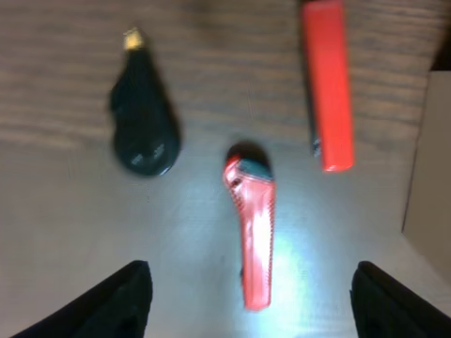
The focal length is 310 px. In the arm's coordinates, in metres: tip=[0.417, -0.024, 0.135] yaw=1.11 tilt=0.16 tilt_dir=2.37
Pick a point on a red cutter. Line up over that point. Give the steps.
Red cutter: pixel (248, 178)
Going straight down, the gripper lands at: (239, 162)
Error right in the image ≈ 0.007 m
Error up in the image ≈ -0.012 m
Image right, in the arm's axes = (cos(yaw), sin(yaw)) = (cos(1.11), sin(1.11)) = (0.445, 0.896)
Image up, in the arm's axes = (-sin(yaw), cos(yaw)) = (-0.896, 0.445)
Move = error right · image right + error up · image up = 0.007 · (0.445, 0.896) + (-0.012) · (-0.896, 0.445) = (0.014, 0.001) m
Goal = tip + move = (0.417, -0.024) + (0.014, 0.001) = (0.431, -0.023) m
Length of the move = √(0.014² + 0.001²) = 0.014 m
Lined up before moving (within 0.02 m)? 0.014 < 0.02, so yes
